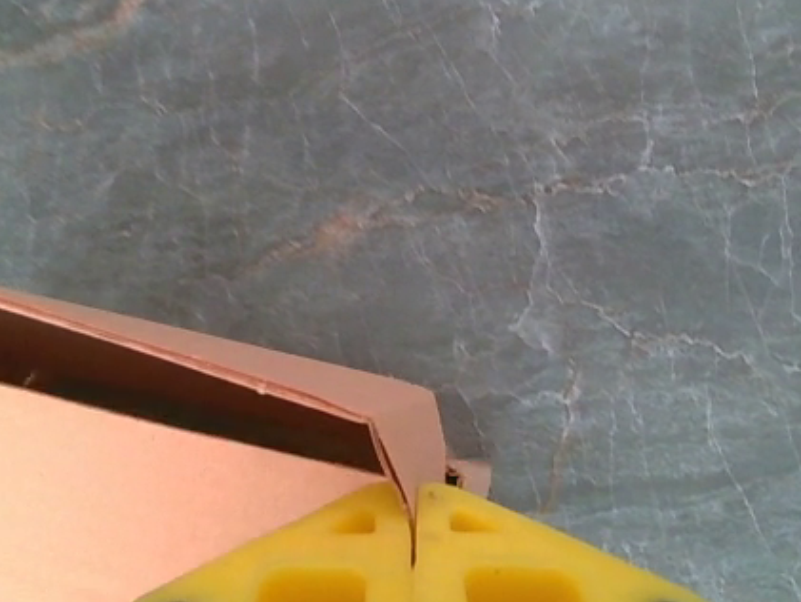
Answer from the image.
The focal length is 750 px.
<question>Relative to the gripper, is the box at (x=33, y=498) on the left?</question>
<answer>Yes</answer>
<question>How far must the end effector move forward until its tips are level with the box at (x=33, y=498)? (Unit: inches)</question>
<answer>0.5in</answer>
